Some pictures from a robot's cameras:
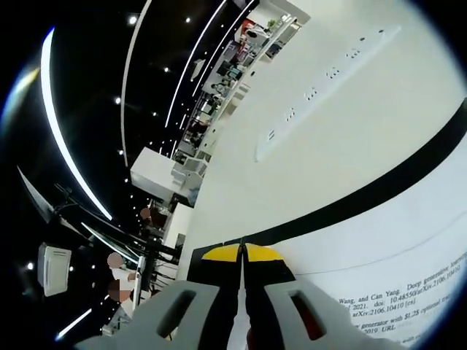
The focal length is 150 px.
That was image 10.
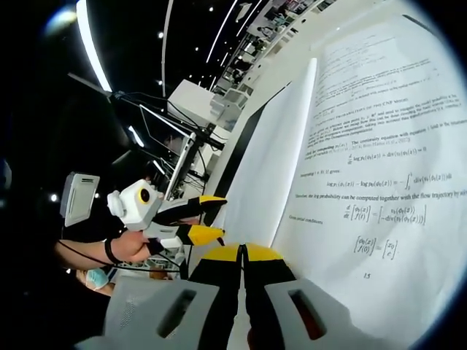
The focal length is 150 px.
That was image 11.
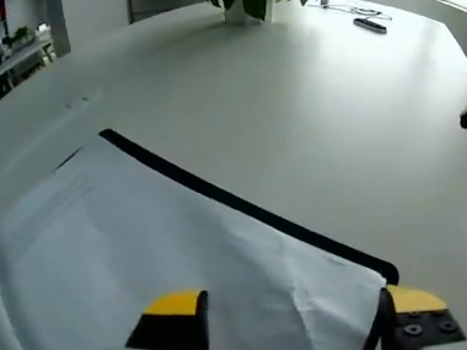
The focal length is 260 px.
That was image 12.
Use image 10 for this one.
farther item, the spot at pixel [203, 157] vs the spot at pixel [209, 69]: The spot at pixel [209, 69].
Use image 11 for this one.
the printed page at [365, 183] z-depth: 6 cm.
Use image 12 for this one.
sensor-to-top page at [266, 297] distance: 12 cm.
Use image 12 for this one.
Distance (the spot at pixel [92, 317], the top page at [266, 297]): 11 cm.
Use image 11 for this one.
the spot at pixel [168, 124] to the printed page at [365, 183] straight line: 56 cm.
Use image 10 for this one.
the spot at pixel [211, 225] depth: 27 cm.
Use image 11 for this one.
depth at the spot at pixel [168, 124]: 48 cm.
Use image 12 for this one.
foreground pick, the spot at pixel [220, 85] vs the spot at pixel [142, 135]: The spot at pixel [142, 135].
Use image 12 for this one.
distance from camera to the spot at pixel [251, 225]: 16 cm.
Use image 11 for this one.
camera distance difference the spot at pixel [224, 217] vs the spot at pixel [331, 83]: 13 cm.
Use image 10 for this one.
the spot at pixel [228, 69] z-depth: 447 cm.
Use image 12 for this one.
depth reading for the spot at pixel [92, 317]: 12 cm.
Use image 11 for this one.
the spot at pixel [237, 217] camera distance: 19 cm.
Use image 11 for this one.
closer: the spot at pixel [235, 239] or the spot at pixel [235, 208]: The spot at pixel [235, 239].
